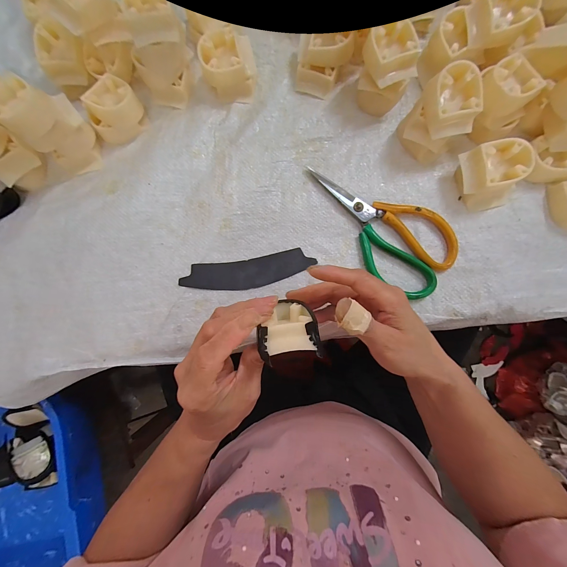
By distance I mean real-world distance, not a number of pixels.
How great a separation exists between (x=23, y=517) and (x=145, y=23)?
878mm

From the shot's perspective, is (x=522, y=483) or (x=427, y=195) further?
(x=427, y=195)

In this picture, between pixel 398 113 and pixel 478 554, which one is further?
pixel 398 113

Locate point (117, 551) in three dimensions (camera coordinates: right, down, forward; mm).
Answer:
(-140, 225, 210)

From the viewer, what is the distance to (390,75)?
26.4cm

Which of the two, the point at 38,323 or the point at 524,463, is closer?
the point at 524,463

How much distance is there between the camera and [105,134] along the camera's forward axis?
0.995 ft

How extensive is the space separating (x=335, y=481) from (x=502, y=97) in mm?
404

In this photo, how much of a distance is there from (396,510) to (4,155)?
510 mm

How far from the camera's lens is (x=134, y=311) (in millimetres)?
288

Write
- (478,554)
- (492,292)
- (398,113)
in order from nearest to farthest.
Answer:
(478,554)
(492,292)
(398,113)

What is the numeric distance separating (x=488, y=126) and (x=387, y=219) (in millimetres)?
147

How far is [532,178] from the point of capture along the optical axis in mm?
292

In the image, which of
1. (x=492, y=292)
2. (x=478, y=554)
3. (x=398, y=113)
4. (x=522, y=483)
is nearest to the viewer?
(x=478, y=554)

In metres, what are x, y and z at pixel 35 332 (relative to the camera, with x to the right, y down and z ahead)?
(-0.279, 0.056, 0.281)

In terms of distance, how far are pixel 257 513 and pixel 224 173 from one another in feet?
1.089

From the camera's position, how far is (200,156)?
1.004 feet

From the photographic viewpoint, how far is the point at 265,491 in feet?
0.716

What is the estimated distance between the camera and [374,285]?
0.194 m

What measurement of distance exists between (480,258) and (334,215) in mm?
172

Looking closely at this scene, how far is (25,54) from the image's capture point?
33.1 cm

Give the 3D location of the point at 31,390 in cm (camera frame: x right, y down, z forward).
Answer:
(-29.6, 12.6, 29.3)

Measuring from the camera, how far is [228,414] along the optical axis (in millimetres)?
195
